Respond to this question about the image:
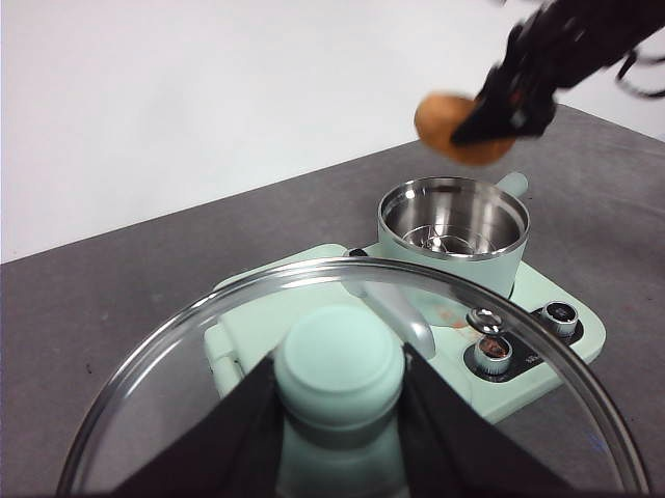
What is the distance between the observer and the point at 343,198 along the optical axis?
0.802 meters

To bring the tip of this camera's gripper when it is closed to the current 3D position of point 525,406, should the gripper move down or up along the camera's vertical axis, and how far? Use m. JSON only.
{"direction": "down", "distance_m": 0.126}

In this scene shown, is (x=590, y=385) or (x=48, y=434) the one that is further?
(x=48, y=434)

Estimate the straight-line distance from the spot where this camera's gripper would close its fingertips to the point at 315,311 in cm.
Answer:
1.9

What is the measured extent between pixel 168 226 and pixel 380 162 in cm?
40.3

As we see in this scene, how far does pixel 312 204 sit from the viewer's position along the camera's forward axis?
0.790m

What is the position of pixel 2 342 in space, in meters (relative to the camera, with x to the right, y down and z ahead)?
(-0.403, 0.112, 0.564)

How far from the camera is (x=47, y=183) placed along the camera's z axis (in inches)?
26.31

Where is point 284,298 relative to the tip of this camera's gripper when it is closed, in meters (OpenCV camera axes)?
(-0.024, -0.010, 0.066)

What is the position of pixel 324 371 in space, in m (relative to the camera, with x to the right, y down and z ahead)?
(-0.003, 0.026, 0.100)

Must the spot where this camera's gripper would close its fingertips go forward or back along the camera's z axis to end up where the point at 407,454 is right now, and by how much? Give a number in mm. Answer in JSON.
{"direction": "back", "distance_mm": 29}

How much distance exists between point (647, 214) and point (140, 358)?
79.3 centimetres

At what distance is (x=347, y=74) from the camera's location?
0.821 meters

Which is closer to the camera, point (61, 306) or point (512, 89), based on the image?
point (512, 89)

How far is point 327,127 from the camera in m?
0.857

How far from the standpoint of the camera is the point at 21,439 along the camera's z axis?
462mm

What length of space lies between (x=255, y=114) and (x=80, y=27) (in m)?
0.265

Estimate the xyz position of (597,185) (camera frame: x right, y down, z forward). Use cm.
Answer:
(43.7, -11.0, 80.5)

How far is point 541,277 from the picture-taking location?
54.1 cm

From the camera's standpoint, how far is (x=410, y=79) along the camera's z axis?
896mm

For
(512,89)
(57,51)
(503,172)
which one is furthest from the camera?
(503,172)

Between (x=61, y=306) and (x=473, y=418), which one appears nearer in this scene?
(x=473, y=418)

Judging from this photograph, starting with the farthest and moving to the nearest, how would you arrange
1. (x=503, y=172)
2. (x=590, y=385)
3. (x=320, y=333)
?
1. (x=503, y=172)
2. (x=590, y=385)
3. (x=320, y=333)

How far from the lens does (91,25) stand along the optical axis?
0.600 meters

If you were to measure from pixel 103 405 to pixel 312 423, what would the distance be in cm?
8.8

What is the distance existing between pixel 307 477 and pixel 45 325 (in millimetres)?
599

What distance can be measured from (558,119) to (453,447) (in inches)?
43.08
